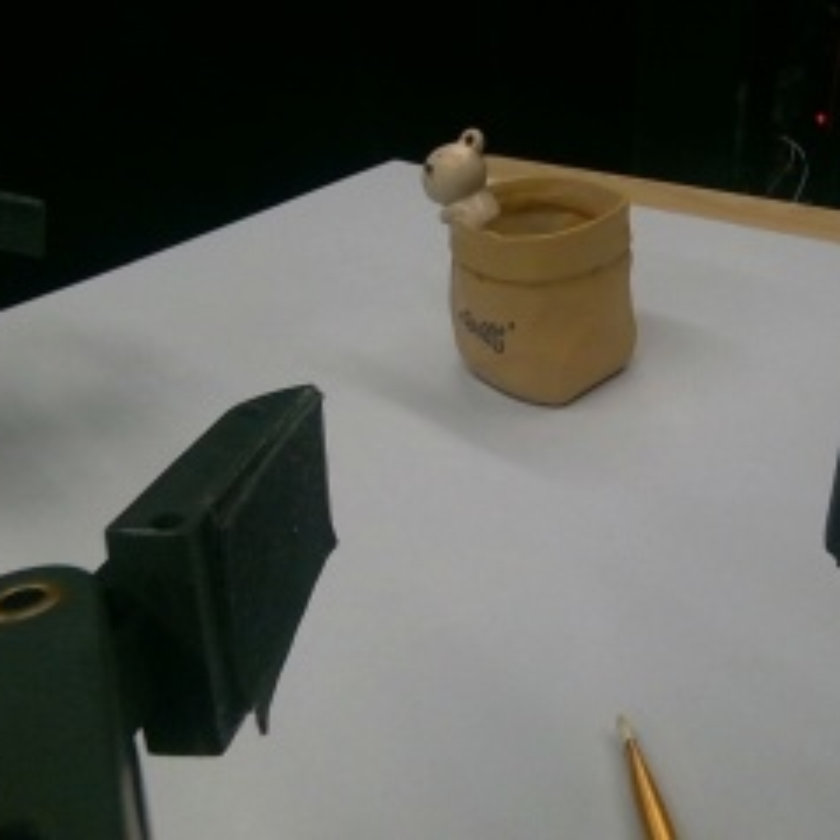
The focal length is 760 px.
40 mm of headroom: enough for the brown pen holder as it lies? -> no
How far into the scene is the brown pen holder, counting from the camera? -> 297 mm
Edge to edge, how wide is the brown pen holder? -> 73 mm
